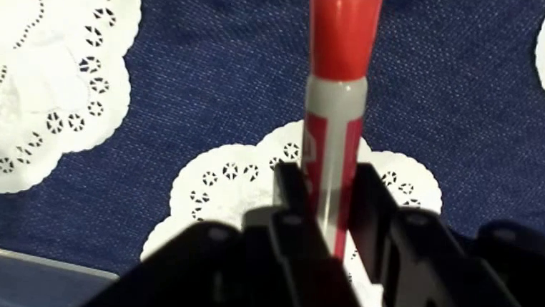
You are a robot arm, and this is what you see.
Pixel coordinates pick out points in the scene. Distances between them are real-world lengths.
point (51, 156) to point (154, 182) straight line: 73 millimetres
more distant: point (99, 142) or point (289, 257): Point (99, 142)
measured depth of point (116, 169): 368 millimetres
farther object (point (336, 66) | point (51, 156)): Point (51, 156)
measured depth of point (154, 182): 375 millimetres
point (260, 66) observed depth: 344 millimetres
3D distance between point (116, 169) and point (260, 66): 127 millimetres
